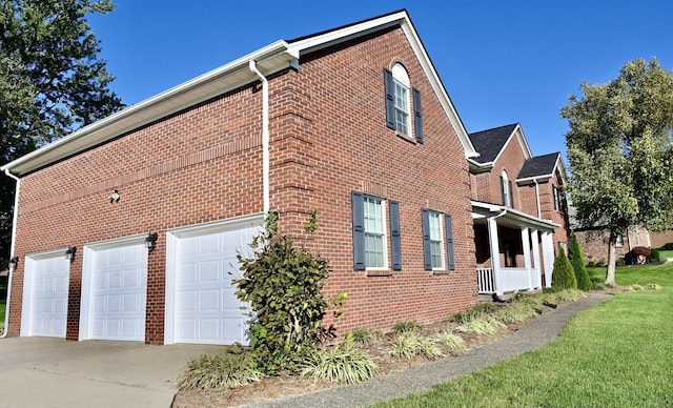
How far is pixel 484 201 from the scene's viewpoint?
64.1 feet

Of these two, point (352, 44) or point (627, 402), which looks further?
point (352, 44)

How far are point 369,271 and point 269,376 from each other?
3449 mm

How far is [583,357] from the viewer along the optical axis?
6.75 metres

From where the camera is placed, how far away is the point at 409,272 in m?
10.3

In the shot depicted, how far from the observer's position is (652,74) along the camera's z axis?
2591 cm

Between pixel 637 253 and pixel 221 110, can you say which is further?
pixel 637 253

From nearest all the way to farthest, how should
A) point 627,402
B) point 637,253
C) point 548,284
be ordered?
point 627,402
point 548,284
point 637,253

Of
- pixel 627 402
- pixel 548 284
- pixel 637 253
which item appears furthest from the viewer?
pixel 637 253

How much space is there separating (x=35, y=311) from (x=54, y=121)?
14.3 m

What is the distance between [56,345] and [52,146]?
16.9 feet

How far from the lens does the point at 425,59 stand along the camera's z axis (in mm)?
12570

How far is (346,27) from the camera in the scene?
949 cm

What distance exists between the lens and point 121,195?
10.9 metres

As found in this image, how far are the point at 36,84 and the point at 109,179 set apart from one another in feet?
53.3

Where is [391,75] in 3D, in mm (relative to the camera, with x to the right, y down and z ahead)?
(1319, -3077, 11102)

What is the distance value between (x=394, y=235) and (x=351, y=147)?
211 centimetres

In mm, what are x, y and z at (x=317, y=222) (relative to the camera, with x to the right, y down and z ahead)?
(-334, 316, 7988)

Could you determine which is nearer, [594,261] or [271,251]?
[271,251]

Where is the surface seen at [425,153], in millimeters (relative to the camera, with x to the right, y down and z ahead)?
(2288, -1313, 11969)

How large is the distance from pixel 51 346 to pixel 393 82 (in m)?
9.94

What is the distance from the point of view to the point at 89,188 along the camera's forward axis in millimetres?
11734

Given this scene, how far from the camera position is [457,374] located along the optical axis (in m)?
6.04
